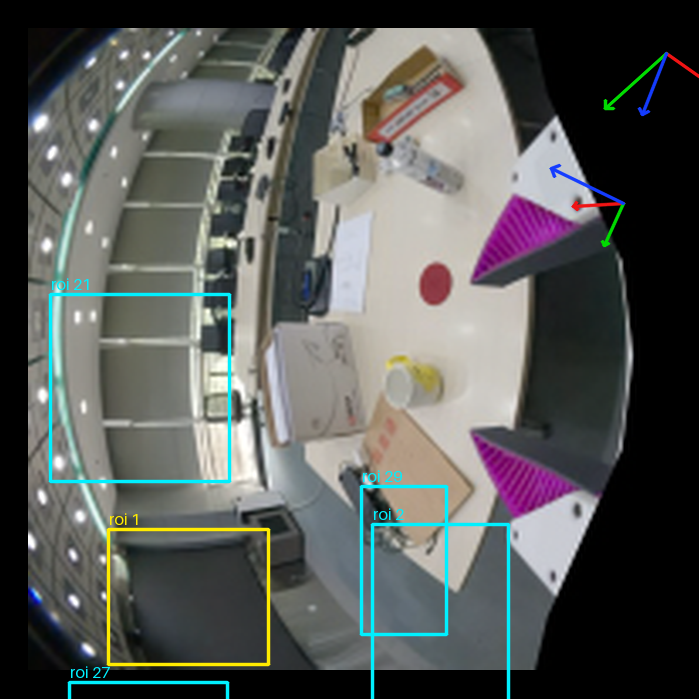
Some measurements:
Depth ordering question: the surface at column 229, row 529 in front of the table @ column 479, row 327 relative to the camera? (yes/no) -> No.
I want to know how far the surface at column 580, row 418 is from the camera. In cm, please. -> 91
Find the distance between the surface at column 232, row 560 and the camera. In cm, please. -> 317
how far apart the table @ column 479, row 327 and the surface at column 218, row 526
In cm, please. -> 490
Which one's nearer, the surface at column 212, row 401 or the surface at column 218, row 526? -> surface at column 218, row 526
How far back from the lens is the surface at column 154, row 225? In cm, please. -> 433
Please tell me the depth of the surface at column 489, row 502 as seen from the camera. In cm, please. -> 45
